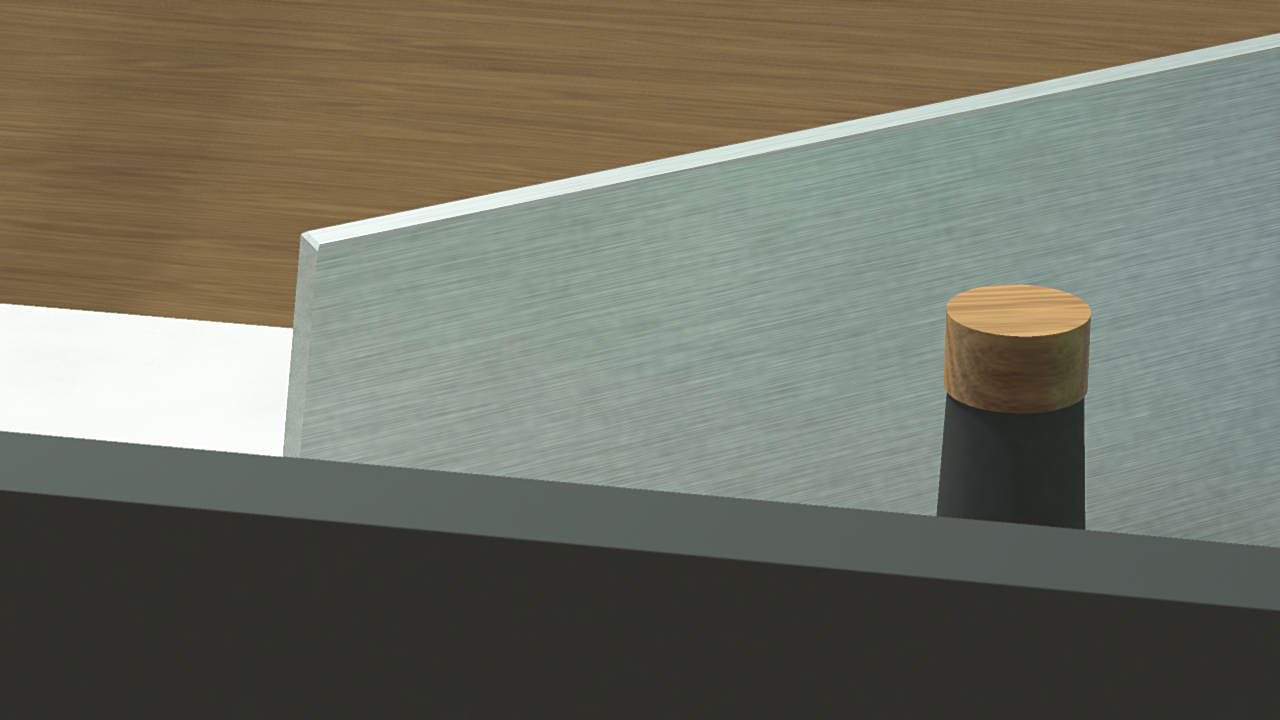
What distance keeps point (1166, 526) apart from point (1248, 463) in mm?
29

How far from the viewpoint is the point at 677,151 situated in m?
3.882

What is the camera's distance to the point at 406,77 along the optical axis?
406.9cm

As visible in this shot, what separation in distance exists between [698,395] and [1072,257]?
11.2cm

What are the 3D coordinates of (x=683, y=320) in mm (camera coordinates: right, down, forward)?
(10, -10, 1086)

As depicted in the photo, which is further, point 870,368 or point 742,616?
point 870,368

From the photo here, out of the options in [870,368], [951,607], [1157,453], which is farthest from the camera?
[1157,453]

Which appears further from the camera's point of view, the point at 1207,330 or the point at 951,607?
the point at 1207,330

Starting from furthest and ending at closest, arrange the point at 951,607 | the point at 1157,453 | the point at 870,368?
the point at 1157,453 → the point at 870,368 → the point at 951,607

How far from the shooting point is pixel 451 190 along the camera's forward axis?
3786 millimetres

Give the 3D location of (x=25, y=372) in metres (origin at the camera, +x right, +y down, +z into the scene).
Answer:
(-0.207, 0.004, 1.520)

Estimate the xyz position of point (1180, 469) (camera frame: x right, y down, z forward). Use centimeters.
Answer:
(14.6, 3.0, 121.5)

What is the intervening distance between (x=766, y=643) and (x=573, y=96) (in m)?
3.432

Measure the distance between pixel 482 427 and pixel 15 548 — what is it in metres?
0.450

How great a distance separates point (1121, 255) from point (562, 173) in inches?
105.48

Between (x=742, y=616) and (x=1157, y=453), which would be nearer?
(x=742, y=616)

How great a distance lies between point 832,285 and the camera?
1107mm

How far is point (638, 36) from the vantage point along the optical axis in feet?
13.732

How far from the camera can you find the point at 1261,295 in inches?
47.10

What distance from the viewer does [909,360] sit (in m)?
1.136

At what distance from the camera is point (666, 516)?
61.0cm

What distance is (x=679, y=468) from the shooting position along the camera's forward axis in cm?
111.1

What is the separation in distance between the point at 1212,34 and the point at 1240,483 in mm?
3008
